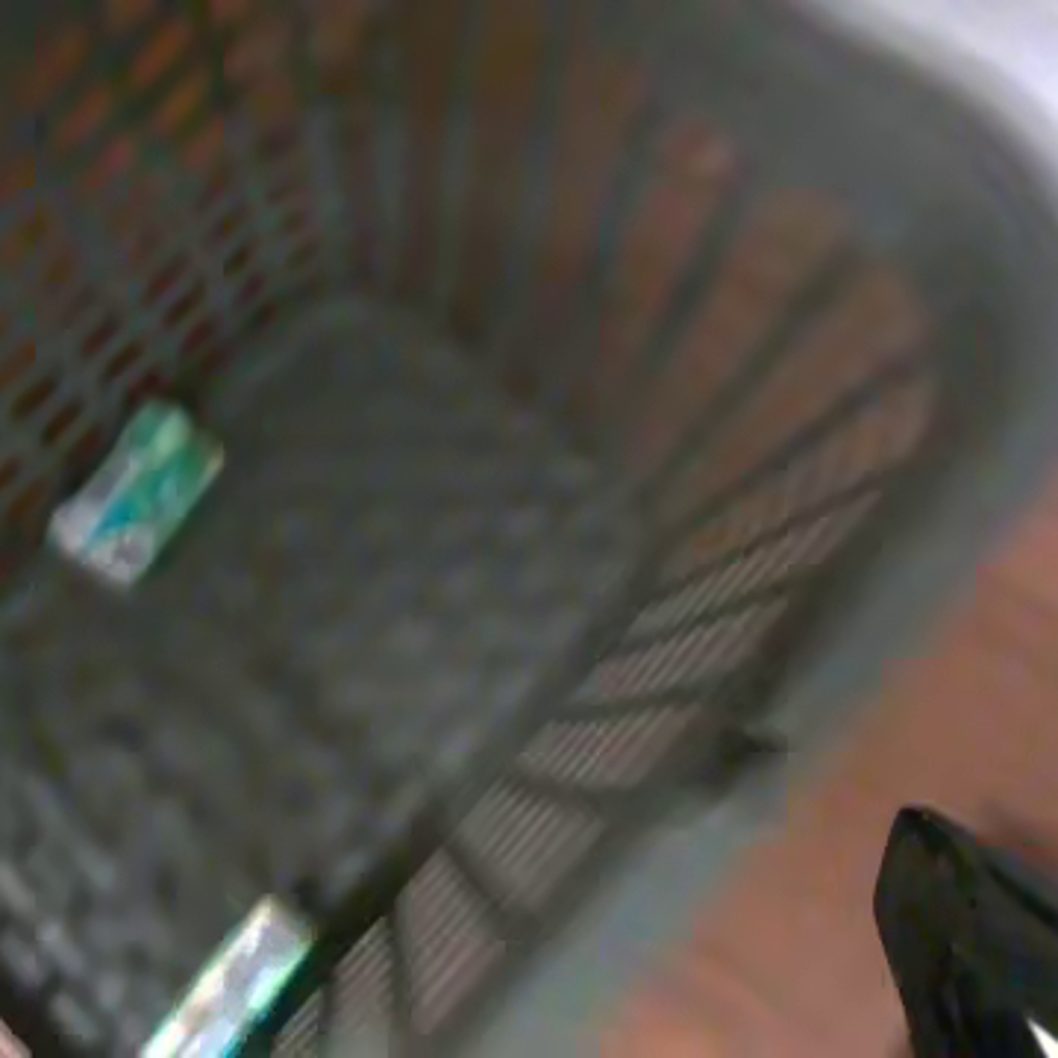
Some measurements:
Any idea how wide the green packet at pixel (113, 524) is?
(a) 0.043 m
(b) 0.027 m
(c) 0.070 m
a
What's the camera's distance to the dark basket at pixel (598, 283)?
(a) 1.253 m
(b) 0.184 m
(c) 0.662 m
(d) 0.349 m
d
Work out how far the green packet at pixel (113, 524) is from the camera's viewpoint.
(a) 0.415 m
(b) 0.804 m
a
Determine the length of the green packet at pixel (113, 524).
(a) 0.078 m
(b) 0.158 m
a
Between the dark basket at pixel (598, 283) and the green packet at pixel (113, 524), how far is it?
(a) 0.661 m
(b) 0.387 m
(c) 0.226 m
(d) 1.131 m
c
